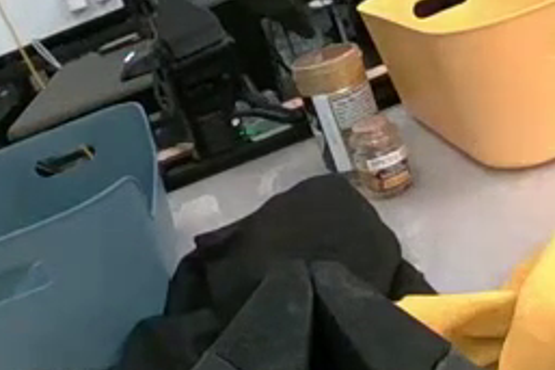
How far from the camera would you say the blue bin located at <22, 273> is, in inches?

18.5 inches

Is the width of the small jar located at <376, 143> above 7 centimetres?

No

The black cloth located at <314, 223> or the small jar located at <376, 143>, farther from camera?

The small jar

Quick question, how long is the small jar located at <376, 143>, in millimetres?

64 millimetres

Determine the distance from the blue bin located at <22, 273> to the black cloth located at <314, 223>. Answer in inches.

7.8 inches

